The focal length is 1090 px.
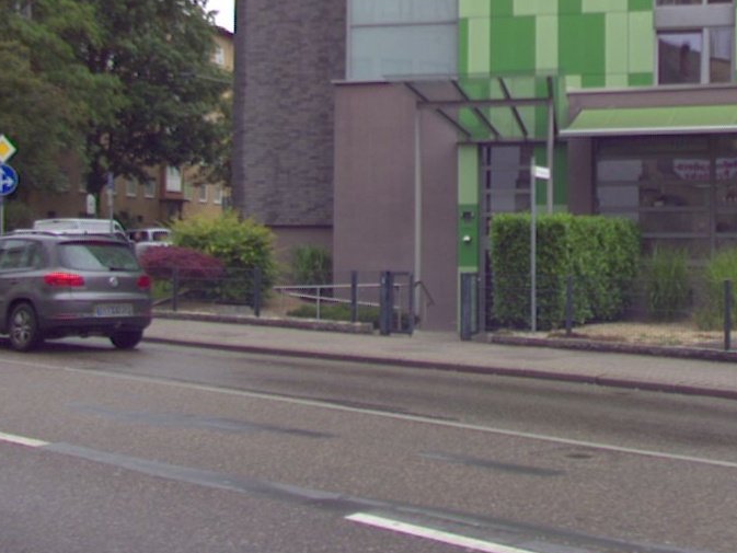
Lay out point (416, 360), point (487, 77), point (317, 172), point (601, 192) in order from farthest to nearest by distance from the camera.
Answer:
point (317, 172) > point (487, 77) > point (601, 192) > point (416, 360)

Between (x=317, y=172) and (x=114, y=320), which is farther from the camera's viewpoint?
(x=317, y=172)

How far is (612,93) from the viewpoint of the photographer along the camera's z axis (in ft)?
68.0

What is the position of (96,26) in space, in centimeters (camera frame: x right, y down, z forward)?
(-1495, -1350, 6147)

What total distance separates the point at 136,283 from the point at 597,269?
7560mm

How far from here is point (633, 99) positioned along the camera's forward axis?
20.6 m

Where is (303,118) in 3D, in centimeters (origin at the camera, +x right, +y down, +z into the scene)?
(-156, -383, 2721)

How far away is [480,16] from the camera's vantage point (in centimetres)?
2376

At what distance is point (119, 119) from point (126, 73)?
264 cm

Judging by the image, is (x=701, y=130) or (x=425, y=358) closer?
(x=425, y=358)

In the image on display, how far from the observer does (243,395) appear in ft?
37.3

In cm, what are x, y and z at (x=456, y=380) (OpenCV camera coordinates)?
(105, 119, 1294)

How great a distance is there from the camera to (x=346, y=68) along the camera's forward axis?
81.9 ft

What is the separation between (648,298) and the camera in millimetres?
18855

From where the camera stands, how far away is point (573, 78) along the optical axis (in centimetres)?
2318

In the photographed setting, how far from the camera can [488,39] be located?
77.8 feet

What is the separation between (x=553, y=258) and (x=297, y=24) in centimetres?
1255

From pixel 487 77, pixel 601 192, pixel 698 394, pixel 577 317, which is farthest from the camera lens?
pixel 487 77

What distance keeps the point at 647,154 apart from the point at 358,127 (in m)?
6.49

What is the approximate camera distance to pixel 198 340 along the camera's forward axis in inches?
746

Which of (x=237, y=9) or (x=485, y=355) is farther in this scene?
(x=237, y=9)

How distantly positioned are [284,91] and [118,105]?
33935 mm

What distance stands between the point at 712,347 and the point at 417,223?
10367mm
